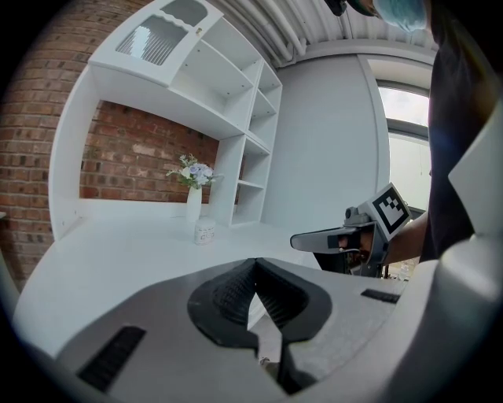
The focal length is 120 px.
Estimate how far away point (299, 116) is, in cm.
102.4
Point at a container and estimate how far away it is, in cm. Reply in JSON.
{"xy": [205, 231], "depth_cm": 38.2}
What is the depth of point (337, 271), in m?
0.165
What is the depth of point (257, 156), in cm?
85.5
